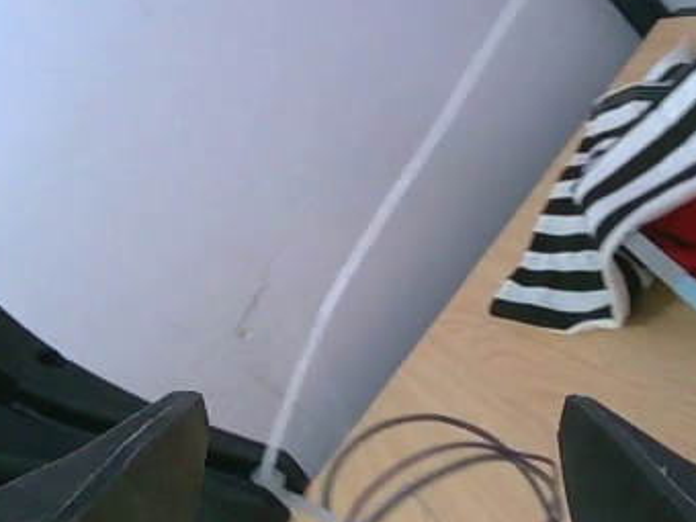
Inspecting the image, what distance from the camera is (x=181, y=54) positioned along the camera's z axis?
70.2cm

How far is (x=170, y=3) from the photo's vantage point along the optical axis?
0.692m

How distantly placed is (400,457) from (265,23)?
1.285ft

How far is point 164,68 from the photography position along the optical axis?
70.0cm

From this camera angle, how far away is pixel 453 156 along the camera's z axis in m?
0.795

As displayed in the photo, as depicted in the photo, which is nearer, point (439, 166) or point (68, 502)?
point (68, 502)

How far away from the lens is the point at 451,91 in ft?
2.563

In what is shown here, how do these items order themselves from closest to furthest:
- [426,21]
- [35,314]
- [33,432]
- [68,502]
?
[68,502] → [33,432] → [35,314] → [426,21]

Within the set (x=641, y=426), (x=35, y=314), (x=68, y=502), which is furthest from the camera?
(x=35, y=314)

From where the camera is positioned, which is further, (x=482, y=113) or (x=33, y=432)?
(x=482, y=113)

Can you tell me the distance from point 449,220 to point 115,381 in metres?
0.354

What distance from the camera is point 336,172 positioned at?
765 mm

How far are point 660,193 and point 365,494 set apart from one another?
36.2 centimetres

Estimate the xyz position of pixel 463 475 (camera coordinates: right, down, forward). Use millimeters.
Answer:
(88, 163, 595)

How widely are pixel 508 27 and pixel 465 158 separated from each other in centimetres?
13.2

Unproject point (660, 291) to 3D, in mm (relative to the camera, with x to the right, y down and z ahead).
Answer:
(219, 21, 548)

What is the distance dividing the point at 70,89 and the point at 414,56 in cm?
30.4

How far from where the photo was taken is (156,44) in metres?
0.695

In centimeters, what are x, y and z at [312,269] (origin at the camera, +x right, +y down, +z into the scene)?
(-3.3, 0.9, 77.7)

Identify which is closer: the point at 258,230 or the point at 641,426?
the point at 641,426

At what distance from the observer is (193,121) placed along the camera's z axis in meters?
0.716

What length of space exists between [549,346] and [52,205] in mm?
427

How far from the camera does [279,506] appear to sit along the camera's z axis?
7.74 inches
